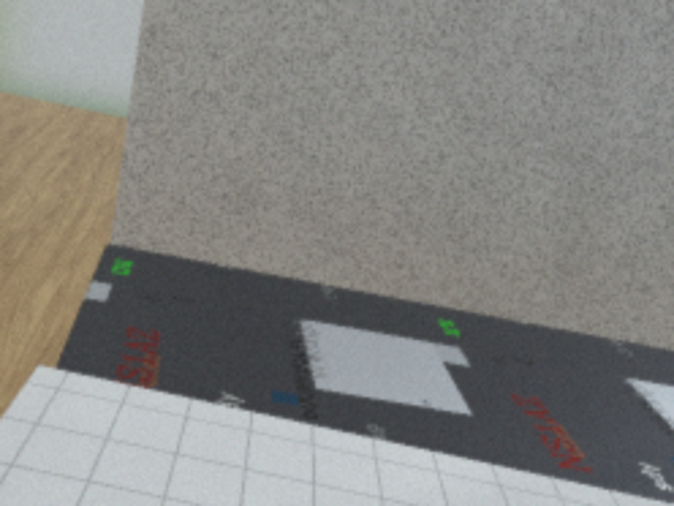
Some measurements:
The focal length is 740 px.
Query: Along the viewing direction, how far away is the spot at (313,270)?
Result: 70.6 centimeters.
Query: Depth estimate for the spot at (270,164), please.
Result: 66.6 centimeters.
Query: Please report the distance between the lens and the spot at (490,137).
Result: 68.7 centimeters.
